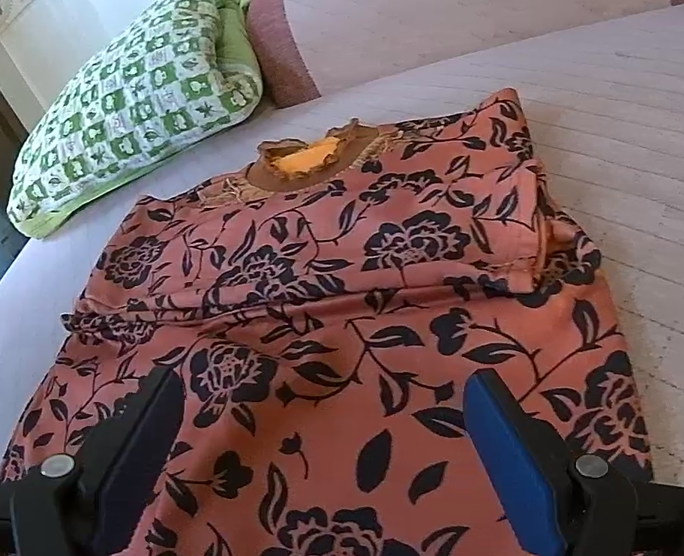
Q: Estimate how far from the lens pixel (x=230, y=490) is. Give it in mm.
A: Looks like 229 mm.
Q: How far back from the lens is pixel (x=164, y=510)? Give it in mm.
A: That's 217 mm.
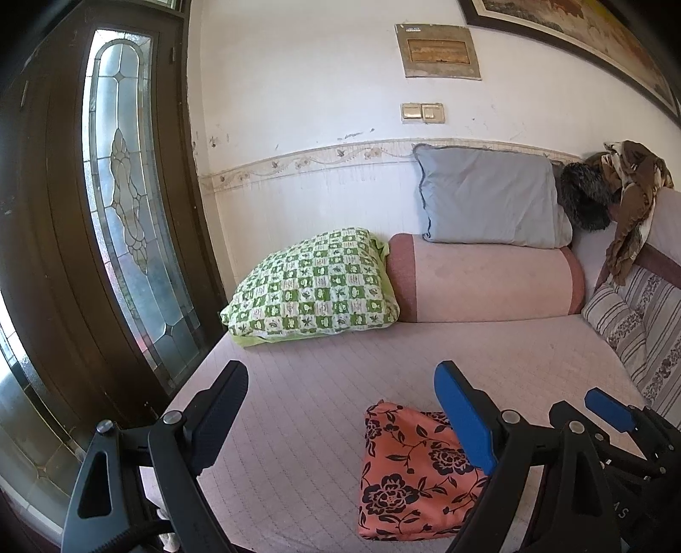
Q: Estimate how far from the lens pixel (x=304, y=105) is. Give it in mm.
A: Looks like 899 mm.
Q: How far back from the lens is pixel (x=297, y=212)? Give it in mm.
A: That's 1120 mm.
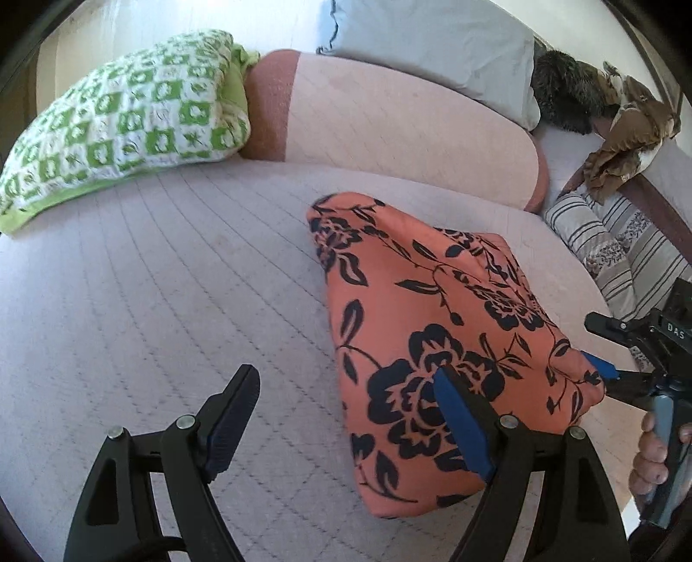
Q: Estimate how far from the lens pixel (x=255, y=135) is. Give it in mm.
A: Looks like 375 mm.
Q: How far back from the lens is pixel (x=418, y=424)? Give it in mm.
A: That's 118 mm.
